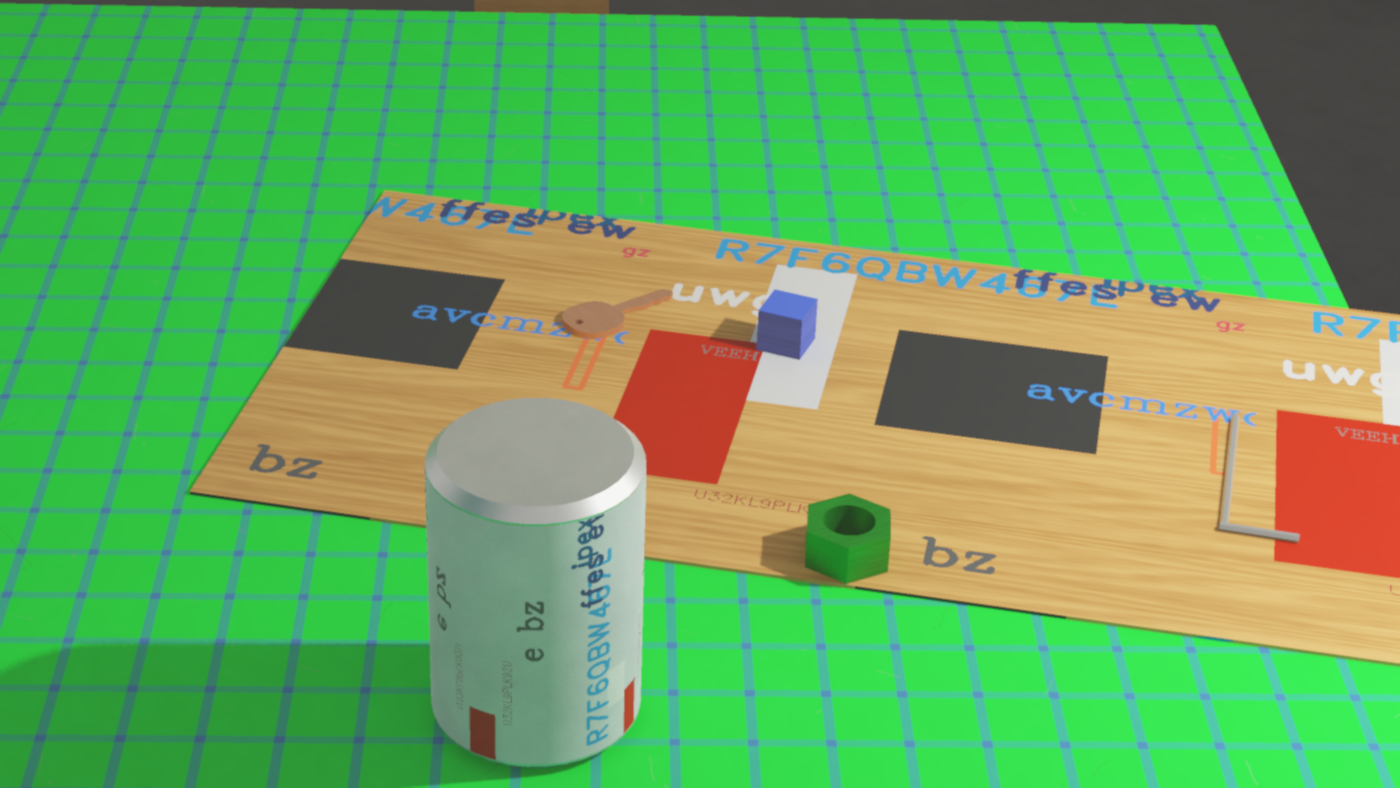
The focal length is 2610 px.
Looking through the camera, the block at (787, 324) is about 113 centimetres away.
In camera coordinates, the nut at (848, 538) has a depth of 99 centimetres.
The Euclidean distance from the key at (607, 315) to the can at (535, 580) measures 32 centimetres.
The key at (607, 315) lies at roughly 115 centimetres from the camera.
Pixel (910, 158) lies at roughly 130 centimetres from the camera.
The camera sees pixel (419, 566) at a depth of 100 centimetres.
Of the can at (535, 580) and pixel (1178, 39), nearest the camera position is the can at (535, 580).
